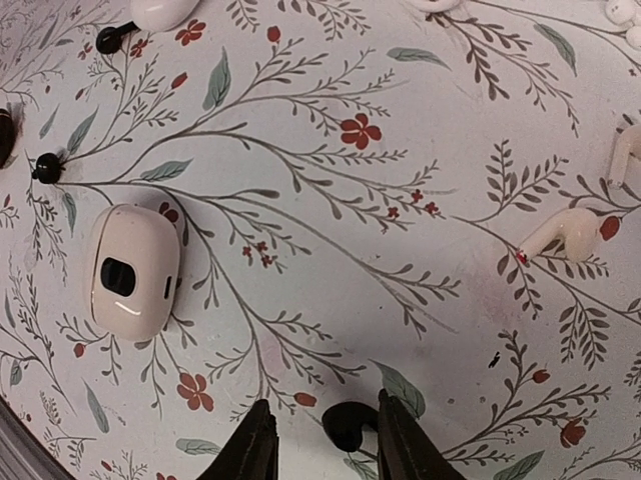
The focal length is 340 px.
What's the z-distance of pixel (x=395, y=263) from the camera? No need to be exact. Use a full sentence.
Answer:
The range from the camera to pixel (x=395, y=263) is 4 in.
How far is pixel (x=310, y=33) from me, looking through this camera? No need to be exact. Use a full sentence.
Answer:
Measured from the camera, pixel (x=310, y=33) is 5 in away.
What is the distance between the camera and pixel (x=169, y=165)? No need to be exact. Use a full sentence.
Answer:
Seen from the camera, pixel (x=169, y=165) lies at a depth of 5 in.
